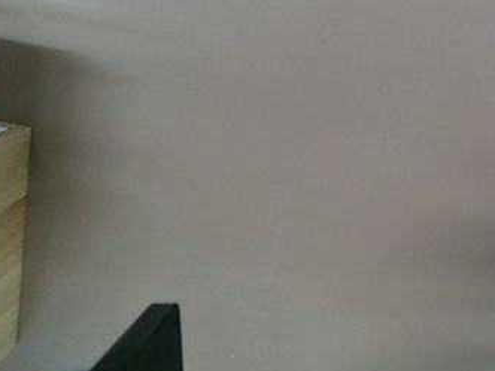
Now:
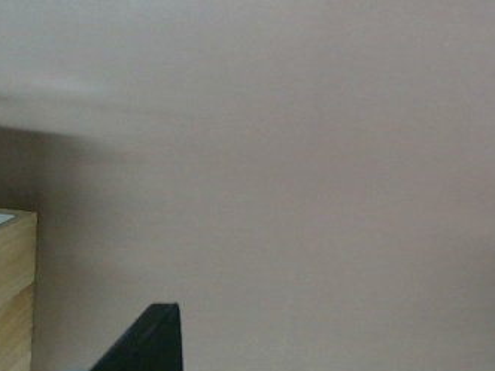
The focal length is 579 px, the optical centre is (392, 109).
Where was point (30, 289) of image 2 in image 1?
[22, 202]
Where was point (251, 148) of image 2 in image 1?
[249, 77]
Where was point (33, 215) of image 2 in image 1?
[26, 129]
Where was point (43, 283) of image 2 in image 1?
[35, 198]
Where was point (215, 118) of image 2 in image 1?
[214, 44]
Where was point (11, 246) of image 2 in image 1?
[3, 158]
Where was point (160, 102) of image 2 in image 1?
[159, 23]
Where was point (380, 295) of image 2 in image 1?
[369, 233]
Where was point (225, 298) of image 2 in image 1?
[215, 225]
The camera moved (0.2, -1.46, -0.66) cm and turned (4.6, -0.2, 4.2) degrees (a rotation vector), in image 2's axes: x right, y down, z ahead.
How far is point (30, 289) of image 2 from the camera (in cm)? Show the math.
In image 1: (22, 202)
Lens distortion: too large to triangulate
Estimated depth ≈ 58.2 cm
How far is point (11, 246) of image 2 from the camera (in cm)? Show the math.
In image 1: (3, 158)
Lens distortion: too large to triangulate
Estimated depth ≈ 54.3 cm
